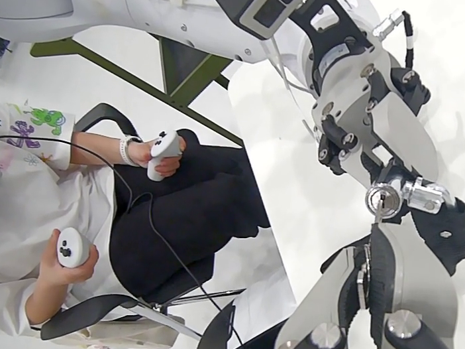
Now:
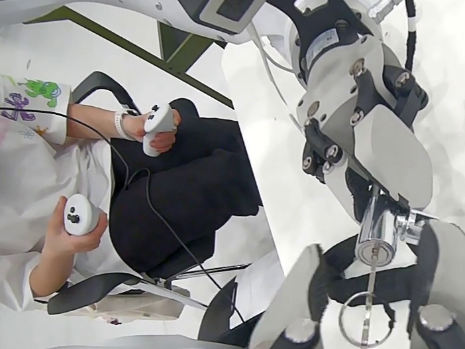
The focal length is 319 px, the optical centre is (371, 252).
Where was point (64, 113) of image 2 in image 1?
[68, 140]
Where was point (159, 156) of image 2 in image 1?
[163, 180]
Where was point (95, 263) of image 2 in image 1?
[92, 286]
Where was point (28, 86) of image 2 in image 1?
[33, 114]
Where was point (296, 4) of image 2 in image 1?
[311, 22]
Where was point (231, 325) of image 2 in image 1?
[229, 348]
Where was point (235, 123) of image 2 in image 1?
[238, 148]
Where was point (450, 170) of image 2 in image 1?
[447, 173]
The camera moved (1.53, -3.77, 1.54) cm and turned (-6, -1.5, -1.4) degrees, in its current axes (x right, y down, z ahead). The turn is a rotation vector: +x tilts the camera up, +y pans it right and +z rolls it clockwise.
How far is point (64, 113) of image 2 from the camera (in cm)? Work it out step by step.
Match in image 1: (68, 140)
Lens distortion: too large to triangulate
Depth by eye ≈ 66.6 cm
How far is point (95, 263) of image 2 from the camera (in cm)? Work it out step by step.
Match in image 1: (92, 286)
Lens distortion: too large to triangulate
Depth by eye ≈ 67.7 cm
